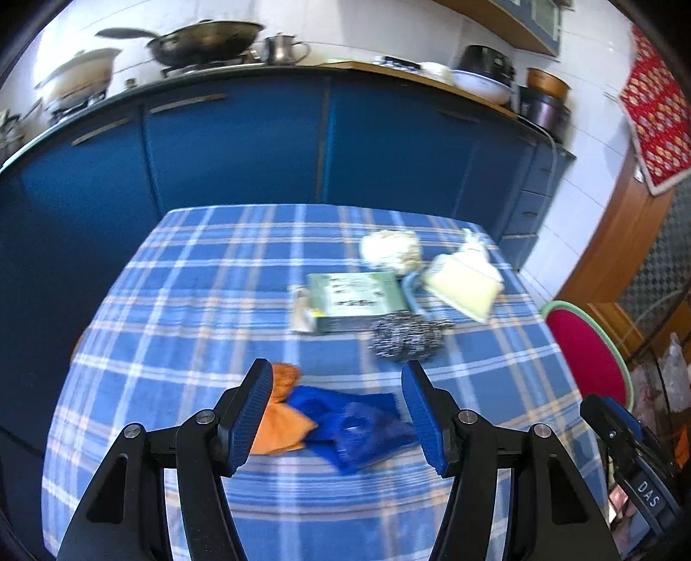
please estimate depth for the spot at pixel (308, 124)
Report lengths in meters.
0.475 m
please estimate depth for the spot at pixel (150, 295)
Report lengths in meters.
0.253 m
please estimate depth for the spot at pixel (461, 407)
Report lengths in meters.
0.195 m
